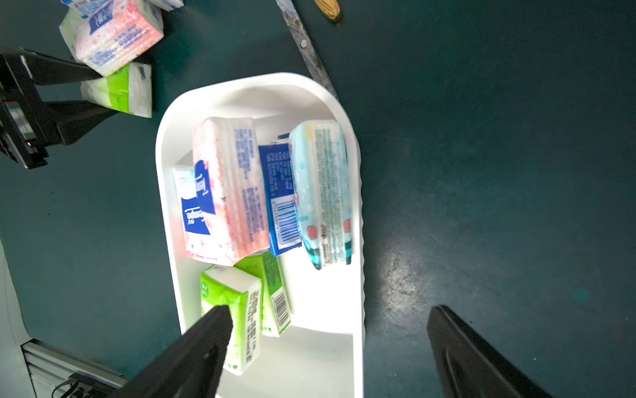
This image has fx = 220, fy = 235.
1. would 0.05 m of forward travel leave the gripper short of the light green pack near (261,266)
yep
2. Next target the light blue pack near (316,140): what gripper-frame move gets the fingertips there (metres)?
left by 0.008, then up by 0.060, then forward by 0.052
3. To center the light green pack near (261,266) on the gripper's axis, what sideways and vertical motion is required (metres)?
left by 0.062, then down by 0.060
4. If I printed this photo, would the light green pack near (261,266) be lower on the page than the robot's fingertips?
nope
